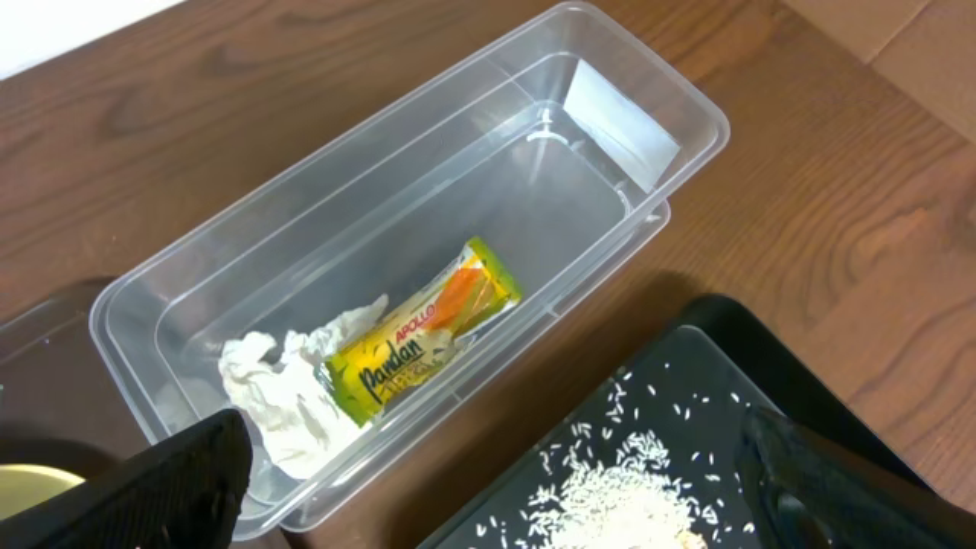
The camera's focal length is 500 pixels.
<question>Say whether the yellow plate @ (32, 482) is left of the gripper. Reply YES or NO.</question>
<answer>YES</answer>
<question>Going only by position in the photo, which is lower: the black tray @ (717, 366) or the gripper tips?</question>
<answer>the gripper tips</answer>
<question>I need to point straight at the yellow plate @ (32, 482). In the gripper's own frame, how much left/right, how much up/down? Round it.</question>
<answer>left: 24 cm and down: 14 cm</answer>
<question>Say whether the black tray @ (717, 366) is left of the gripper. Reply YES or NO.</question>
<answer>NO</answer>
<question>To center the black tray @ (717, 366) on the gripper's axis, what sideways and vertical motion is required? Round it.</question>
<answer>right: 15 cm and down: 12 cm</answer>
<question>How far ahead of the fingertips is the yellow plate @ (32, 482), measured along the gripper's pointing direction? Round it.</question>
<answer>about 12 cm</answer>
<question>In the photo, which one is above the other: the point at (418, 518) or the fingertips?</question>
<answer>the fingertips</answer>
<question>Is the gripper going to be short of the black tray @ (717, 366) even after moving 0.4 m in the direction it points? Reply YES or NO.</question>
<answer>NO</answer>
